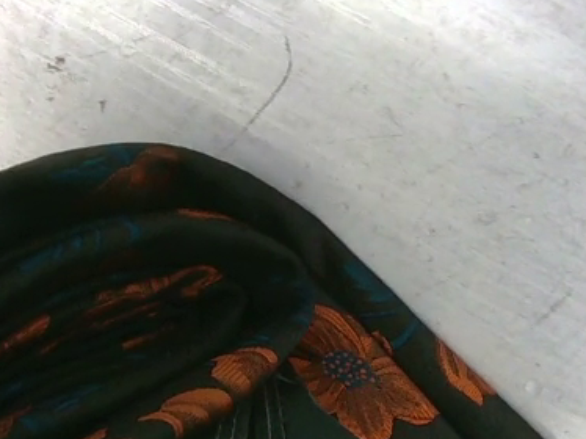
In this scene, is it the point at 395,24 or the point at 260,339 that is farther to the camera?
the point at 260,339

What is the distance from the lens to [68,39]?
123mm

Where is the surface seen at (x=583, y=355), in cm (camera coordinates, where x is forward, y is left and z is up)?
(12.5, -5.8, -2.7)

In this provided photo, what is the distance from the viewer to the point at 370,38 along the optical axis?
0.350 ft

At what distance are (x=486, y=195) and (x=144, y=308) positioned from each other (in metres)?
0.07

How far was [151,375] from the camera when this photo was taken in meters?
0.12

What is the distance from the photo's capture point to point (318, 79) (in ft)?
0.37

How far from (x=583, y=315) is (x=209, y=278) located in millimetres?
73

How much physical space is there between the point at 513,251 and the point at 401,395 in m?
0.04

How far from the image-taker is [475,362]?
133 millimetres

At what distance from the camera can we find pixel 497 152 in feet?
0.36

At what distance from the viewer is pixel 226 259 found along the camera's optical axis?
0.404ft

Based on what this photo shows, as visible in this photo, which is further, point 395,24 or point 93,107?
point 93,107

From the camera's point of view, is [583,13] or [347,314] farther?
[347,314]

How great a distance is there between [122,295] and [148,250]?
10 mm

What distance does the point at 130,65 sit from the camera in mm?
122

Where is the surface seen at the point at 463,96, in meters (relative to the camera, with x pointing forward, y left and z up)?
(0.107, -0.028, 0.021)

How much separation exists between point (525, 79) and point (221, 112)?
0.179ft

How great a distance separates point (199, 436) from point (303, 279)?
0.05m

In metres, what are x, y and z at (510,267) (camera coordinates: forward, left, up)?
(0.120, -0.041, -0.009)

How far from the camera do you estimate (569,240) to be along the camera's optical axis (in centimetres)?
11.4
